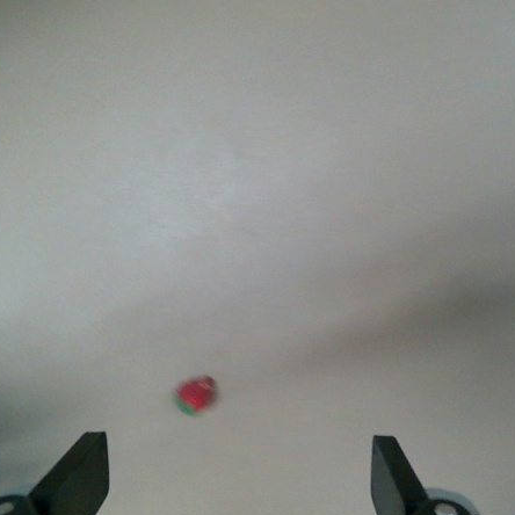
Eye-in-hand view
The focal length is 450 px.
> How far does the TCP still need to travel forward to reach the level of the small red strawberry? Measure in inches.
10.2 inches.
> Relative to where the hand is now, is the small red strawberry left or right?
Left.
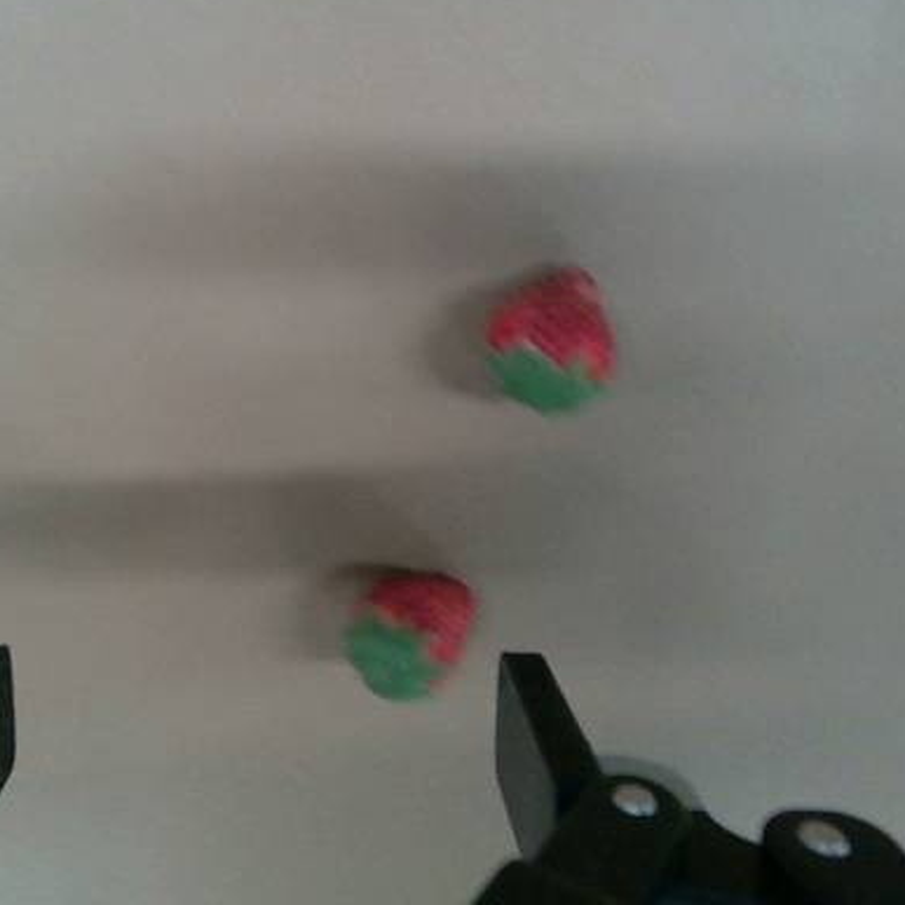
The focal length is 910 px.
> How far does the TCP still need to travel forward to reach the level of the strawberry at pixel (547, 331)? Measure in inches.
2.3 inches.
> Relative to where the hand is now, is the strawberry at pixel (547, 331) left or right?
Right.
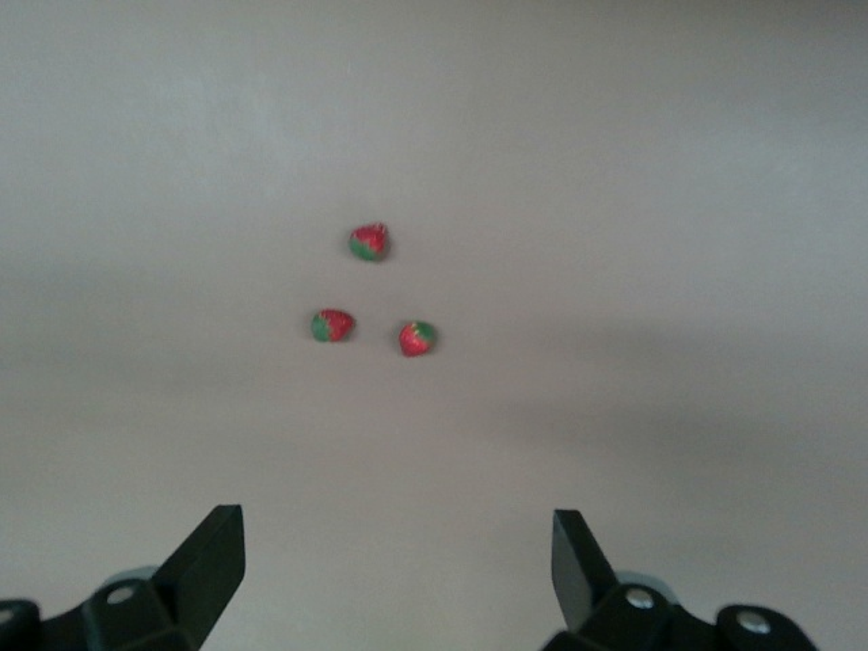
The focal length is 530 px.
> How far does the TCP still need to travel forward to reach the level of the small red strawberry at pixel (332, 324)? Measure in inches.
12.8 inches.
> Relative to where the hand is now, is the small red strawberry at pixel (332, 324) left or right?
Left.
